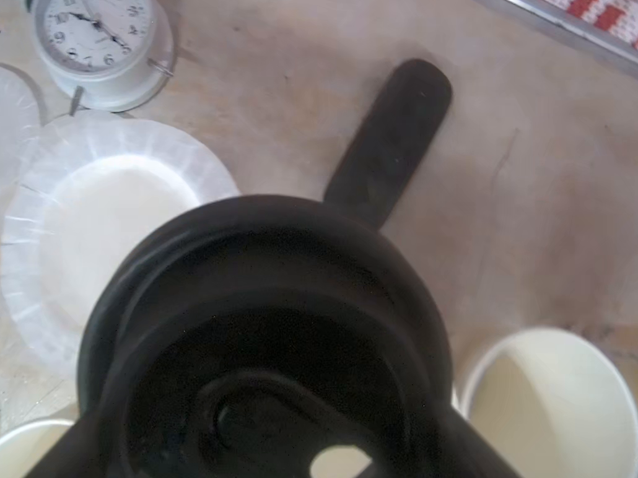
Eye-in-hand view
[request] Need depth of the white alarm clock from the camera. Give it in mm. No need to be exact.
[reply] I'd estimate 354 mm.
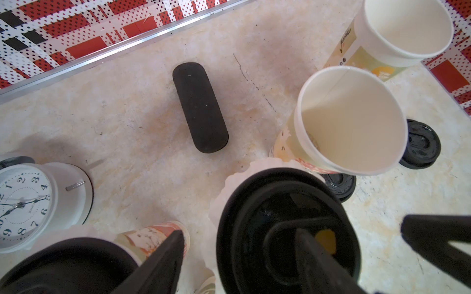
[request] Need depth of the black lid located at (424,146) from the camera. Give it in mm. No need to be exact.
[reply] I'd estimate 298 mm.
